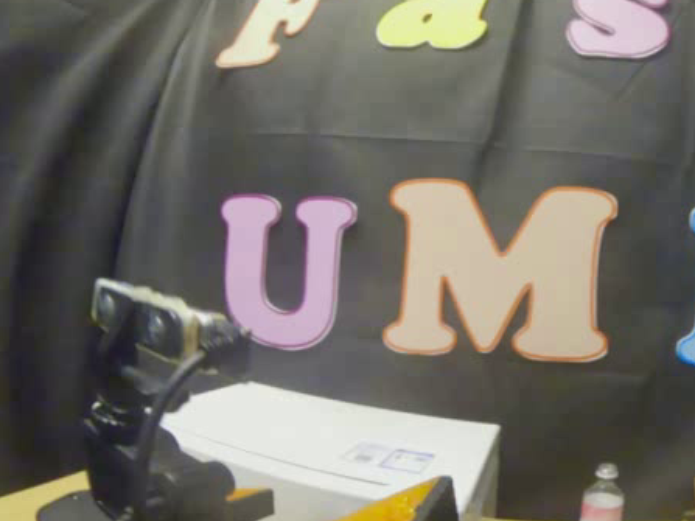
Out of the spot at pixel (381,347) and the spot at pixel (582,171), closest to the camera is the spot at pixel (582,171).
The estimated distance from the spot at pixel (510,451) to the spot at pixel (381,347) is 30 cm.
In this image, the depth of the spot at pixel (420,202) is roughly 83 cm.
